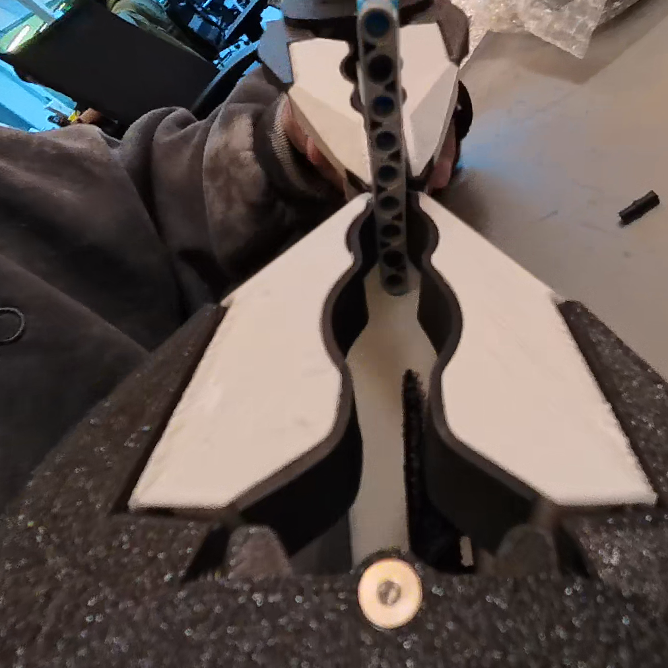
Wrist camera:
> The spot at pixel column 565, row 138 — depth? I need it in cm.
25.1cm
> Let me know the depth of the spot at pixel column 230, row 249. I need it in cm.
39.4cm
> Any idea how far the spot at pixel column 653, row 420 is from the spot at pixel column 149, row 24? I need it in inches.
149.3in
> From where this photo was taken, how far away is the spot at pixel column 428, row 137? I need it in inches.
6.5in
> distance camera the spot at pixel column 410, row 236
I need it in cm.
12.6cm
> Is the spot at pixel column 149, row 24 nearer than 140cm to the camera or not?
no
